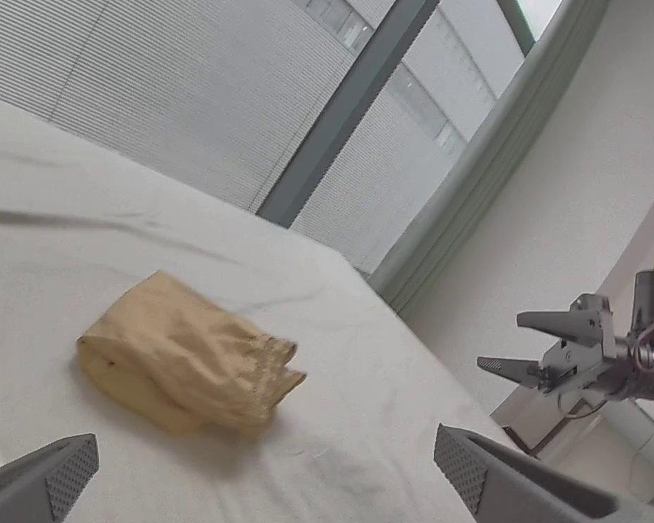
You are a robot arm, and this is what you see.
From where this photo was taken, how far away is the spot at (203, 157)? 127.5 cm
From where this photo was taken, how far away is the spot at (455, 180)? 183.0 cm
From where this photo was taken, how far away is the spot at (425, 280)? 205.9 cm
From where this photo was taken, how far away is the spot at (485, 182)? 193.1 cm
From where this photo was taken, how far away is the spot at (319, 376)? 62.9 cm
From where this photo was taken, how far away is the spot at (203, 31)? 103.2 cm
